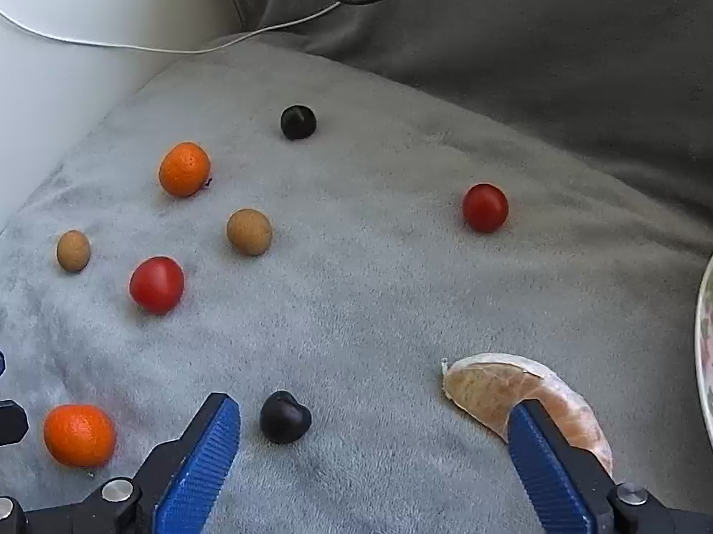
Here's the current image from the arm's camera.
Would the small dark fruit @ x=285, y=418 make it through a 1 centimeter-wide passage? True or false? false
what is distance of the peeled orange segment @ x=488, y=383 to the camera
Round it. 18 centimeters
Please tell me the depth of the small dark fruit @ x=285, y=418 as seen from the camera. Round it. 19 centimeters
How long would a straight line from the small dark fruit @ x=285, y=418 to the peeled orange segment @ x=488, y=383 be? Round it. 9 centimeters
